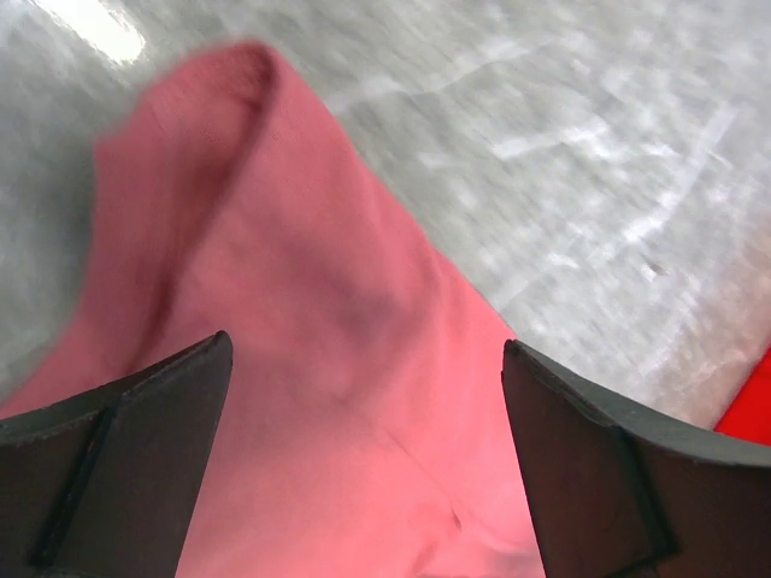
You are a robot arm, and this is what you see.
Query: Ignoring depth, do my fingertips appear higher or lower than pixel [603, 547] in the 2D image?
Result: Higher.
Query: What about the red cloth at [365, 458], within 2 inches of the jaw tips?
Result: No.
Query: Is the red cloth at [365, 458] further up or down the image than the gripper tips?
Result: Down.
